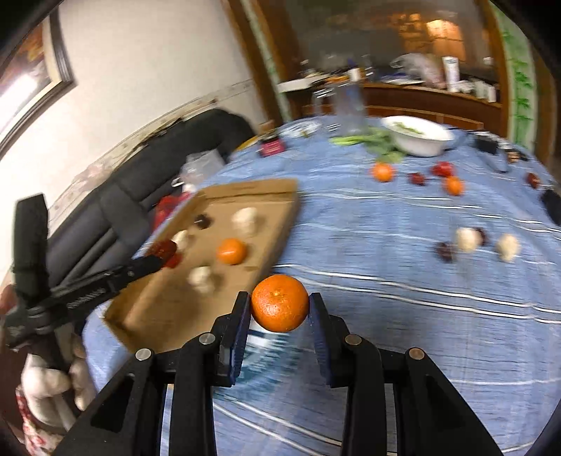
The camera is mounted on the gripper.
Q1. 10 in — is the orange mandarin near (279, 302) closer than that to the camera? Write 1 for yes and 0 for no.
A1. 1

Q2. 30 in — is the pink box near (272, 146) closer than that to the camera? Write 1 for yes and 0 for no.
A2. 1

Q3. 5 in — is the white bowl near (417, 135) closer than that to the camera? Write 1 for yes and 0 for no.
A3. 0

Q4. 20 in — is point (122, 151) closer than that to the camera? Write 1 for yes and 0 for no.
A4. 0

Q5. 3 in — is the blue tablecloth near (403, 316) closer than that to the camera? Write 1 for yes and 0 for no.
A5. 0

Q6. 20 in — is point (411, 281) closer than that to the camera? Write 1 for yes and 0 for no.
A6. 1

